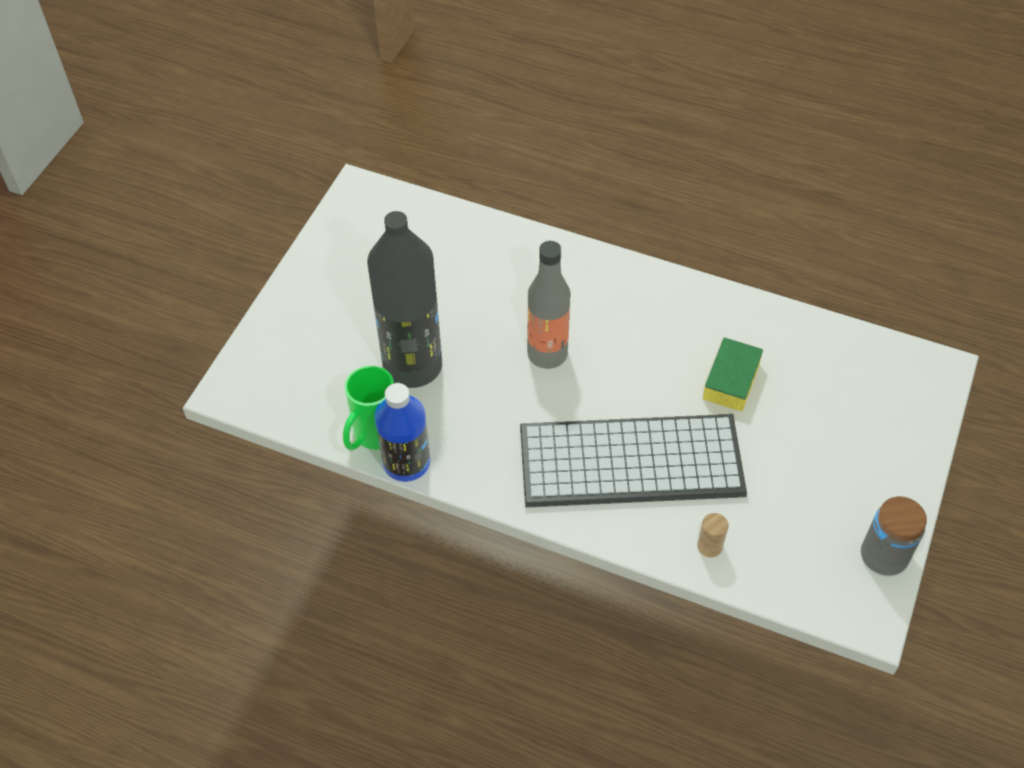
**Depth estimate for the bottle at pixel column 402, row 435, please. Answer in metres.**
1.70

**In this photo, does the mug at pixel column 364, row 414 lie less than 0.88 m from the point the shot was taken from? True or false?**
False.

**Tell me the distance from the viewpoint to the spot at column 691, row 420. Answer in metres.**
1.83

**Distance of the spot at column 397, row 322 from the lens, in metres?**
1.76

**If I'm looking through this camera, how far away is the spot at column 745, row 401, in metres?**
1.84

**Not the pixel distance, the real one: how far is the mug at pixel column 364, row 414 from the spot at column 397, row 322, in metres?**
0.13

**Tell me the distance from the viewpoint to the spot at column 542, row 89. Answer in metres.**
3.30

